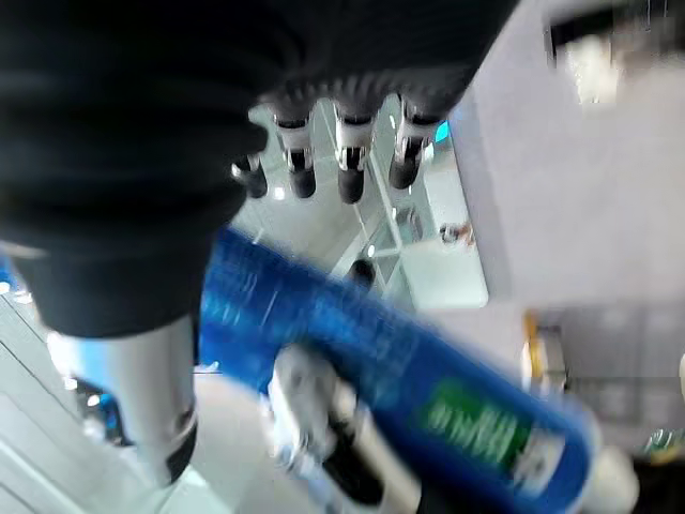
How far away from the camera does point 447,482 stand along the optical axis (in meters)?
0.12

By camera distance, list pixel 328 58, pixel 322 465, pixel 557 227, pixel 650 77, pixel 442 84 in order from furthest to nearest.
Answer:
pixel 557 227 > pixel 650 77 > pixel 322 465 > pixel 442 84 > pixel 328 58

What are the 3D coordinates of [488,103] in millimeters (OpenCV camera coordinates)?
(222, -235, 465)

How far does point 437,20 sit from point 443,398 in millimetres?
108

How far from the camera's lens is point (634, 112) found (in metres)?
0.40

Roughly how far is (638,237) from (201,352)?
580mm

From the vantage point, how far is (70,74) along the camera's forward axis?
41 mm

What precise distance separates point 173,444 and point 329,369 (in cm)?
5.2

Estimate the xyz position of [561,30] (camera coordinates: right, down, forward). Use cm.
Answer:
(23.5, -24.5, 33.7)

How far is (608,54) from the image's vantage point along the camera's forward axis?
0.35 metres

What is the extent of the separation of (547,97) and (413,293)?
1.225ft

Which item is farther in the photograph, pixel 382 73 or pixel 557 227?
pixel 557 227

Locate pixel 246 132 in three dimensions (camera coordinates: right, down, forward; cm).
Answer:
(-1.5, -2.6, 6.2)

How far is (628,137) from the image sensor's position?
414mm

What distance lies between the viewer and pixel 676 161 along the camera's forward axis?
1.319 ft

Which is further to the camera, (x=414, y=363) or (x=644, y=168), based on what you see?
(x=644, y=168)

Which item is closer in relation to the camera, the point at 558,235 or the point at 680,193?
the point at 680,193

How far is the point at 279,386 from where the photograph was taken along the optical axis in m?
0.12

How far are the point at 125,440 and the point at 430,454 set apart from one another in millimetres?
95

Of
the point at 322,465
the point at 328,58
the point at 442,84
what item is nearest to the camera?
the point at 328,58

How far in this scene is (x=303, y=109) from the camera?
10.8 centimetres

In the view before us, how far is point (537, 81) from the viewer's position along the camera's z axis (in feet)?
1.41

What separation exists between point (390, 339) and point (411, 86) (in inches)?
3.17
